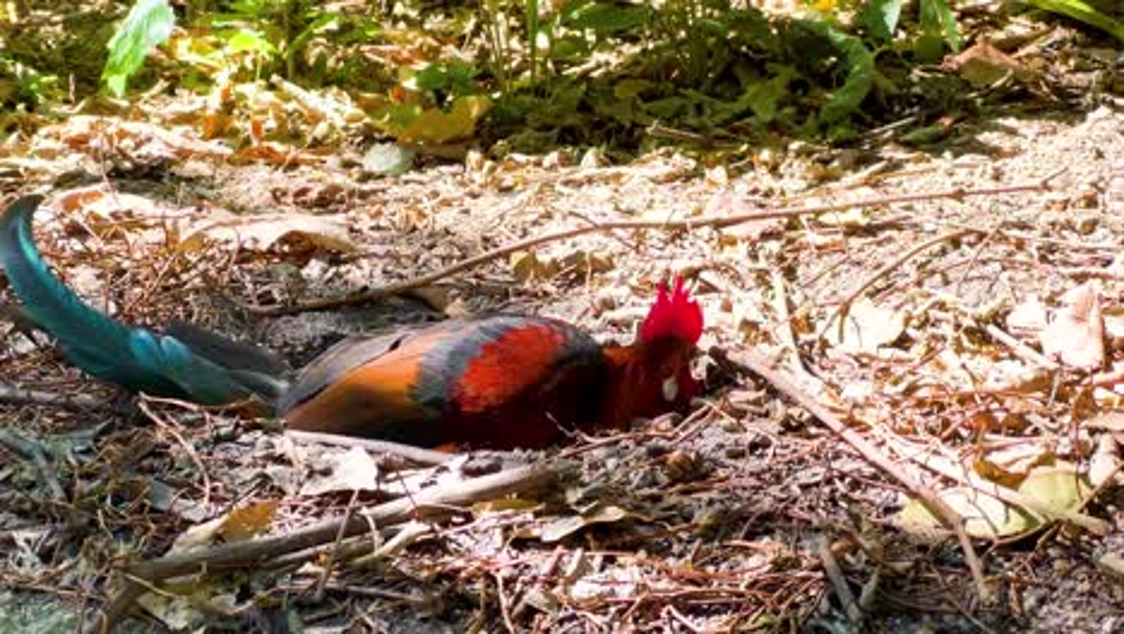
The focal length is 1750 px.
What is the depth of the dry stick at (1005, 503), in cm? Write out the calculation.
Opposite edges: (882, 433), (1104, 531)
Actual size: about 40.5 cm
Apparent size = sqrt((1104 - 882)^2 + (531 - 433)^2) = 243 px
Distance = focal length * actual size / apparent size = 1750 * 40.5 / 243 = 291.7 cm
